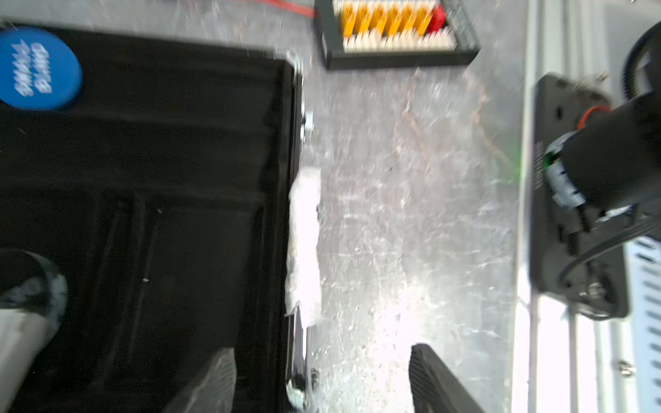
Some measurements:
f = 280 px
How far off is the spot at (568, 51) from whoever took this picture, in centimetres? The camera is 30.3 centimetres from the spot at (568, 51).
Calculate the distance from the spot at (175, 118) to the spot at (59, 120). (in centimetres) The distance is about 7.2 centimetres.
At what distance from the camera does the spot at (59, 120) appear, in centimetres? Maybe 18.2 centimetres.
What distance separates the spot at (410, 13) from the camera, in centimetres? Estimated at 24.8 centimetres.
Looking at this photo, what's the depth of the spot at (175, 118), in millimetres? That's 200 millimetres.
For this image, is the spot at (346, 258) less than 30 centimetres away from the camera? yes
